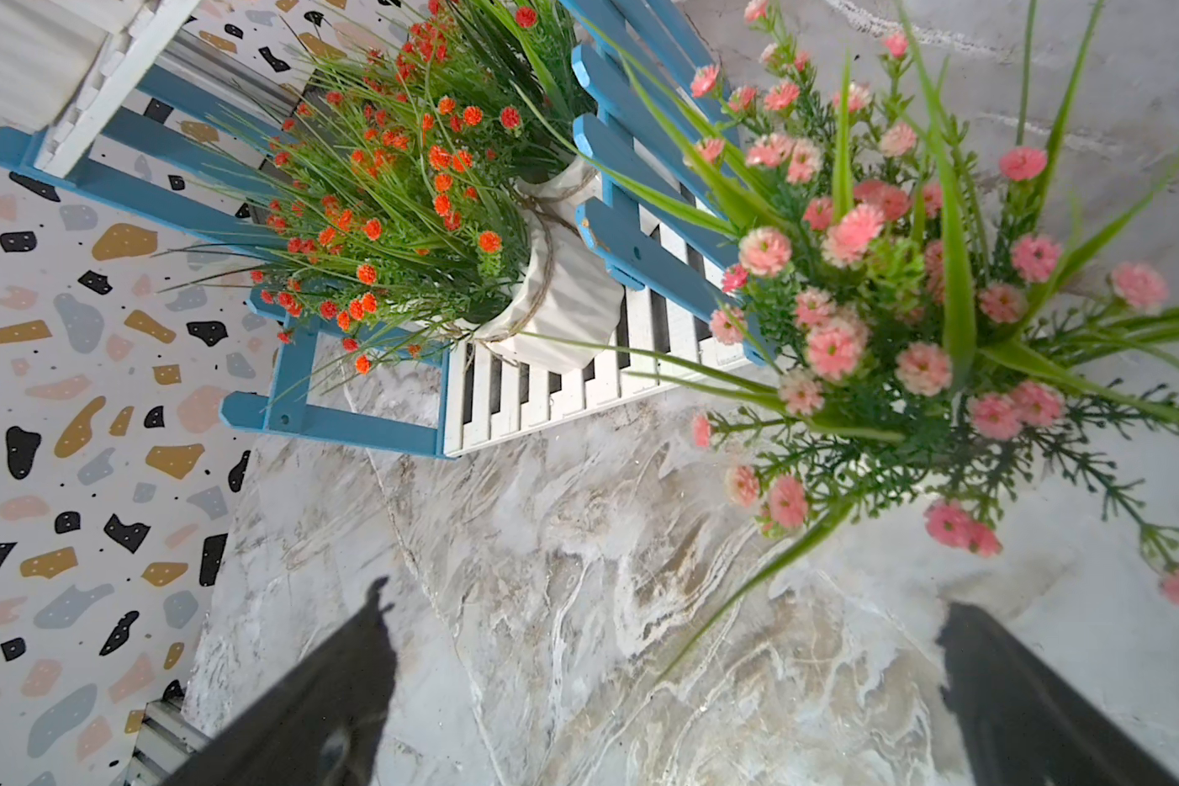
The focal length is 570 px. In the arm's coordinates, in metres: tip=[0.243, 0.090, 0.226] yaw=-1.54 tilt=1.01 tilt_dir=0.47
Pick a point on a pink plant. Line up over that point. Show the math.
Pink plant: at (926, 363)
Going straight down, the gripper lands at: (936, 604)
Error right in the picture: about 0.040 m
Error up in the picture: about 0.049 m
Picture right, in the arm's axes = (cos(yaw), sin(yaw)) = (cos(-1.54), sin(-1.54)) = (0.031, -1.000)
Picture up, in the arm's axes = (-sin(yaw), cos(yaw)) = (1.000, 0.031)
Move = error right * picture right + error up * picture up = 0.040 * (0.031, -1.000) + 0.049 * (1.000, 0.031) = (0.050, -0.038) m
Target = tip + move = (0.243, 0.090) + (0.050, -0.038) = (0.293, 0.052) m
Distance to move = sqrt(0.050^2 + (-0.038)^2) = 0.063 m
Lined up already (within 0.02 m)? 0.063 >= 0.02, so no
